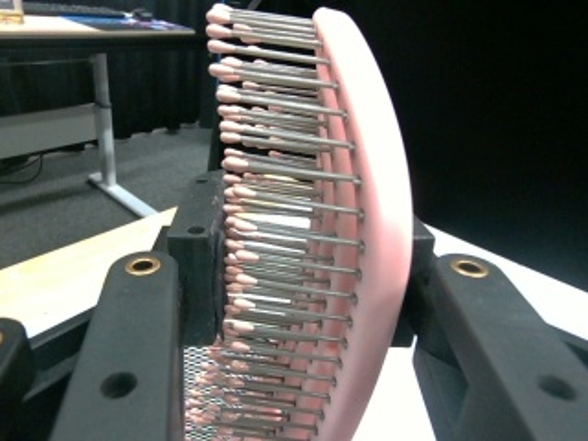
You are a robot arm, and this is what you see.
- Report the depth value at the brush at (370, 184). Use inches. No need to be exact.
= 3
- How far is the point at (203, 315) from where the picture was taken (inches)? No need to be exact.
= 3
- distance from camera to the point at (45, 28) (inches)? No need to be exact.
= 36
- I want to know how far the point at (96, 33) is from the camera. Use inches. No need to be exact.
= 38
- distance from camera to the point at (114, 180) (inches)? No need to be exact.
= 68
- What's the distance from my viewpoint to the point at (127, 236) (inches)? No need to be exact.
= 17
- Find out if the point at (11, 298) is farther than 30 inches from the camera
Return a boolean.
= False
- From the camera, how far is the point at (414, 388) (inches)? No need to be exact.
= 12
